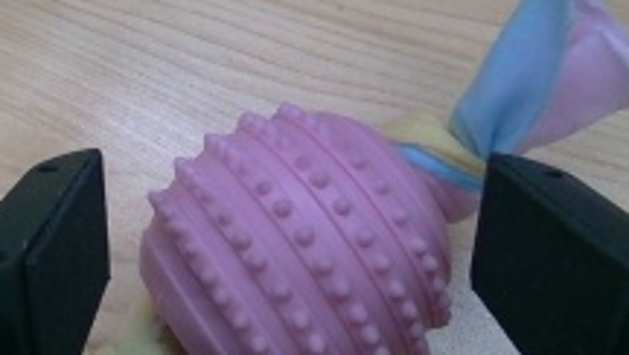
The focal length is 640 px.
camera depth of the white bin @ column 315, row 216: no white bin in view
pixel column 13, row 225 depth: 3 inches
